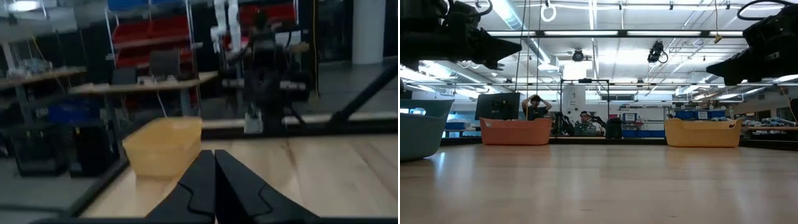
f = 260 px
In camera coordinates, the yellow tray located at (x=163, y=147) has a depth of 0.6 metres.
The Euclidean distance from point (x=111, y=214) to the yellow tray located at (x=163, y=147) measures 0.2 metres.
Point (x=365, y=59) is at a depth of 4.8 metres.
